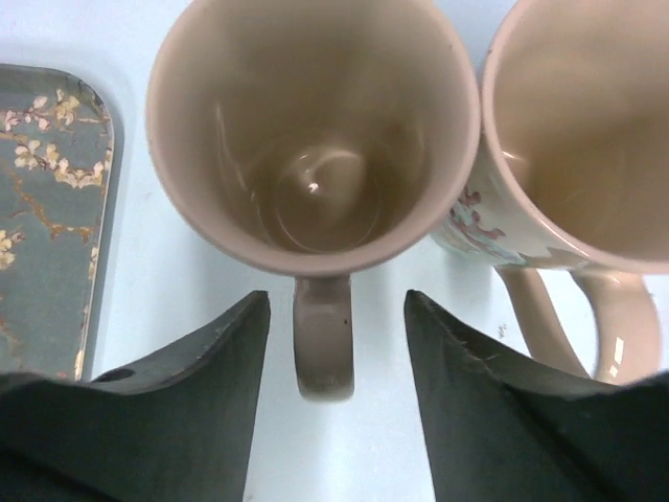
Question: Between the claim that the seahorse mug at (x=566, y=192) is further left than the cream ceramic mug at (x=258, y=83) and the claim that the cream ceramic mug at (x=258, y=83) is further left than the seahorse mug at (x=566, y=192), which is mistaken, the first claim or the second claim? Format: JSON
Answer: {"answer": "the first claim"}

Question: Which way should the seahorse mug at (x=566, y=192) slide to reach the farther side edge of the photo, left or right? Format: JSON
Answer: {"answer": "left"}

Question: Calling sorted(objects, key=lambda o: o.y) on pixel coordinates with y pointing down, which is last, the cream ceramic mug at (x=258, y=83) or the seahorse mug at (x=566, y=192)? Format: JSON
Answer: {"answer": "the seahorse mug"}

Question: Scanning the photo bottom row first and moving up, which gets encountered earlier, the cream ceramic mug at (x=258, y=83) or the seahorse mug at (x=566, y=192)? Format: JSON
Answer: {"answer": "the seahorse mug"}

